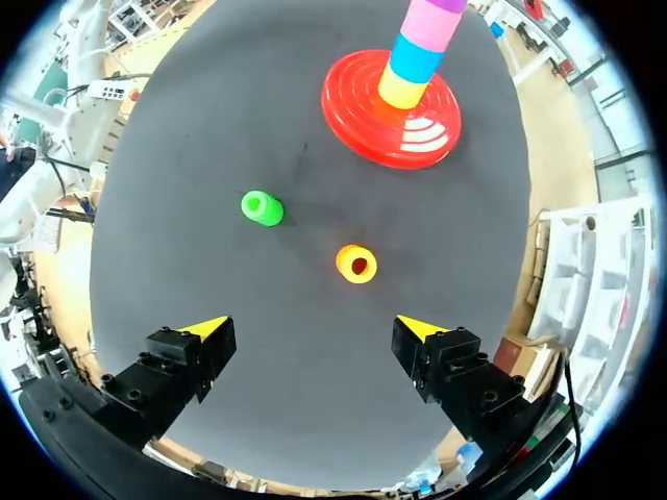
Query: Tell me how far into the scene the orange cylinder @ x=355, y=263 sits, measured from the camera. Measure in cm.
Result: Roughly 17 cm
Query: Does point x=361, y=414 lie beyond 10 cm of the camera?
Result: Yes
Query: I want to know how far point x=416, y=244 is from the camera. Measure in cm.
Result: Roughly 21 cm
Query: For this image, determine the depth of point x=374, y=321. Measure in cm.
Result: Roughly 22 cm
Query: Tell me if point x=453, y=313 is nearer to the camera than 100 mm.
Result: No
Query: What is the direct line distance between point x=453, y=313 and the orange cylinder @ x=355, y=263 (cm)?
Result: Roughly 15 cm
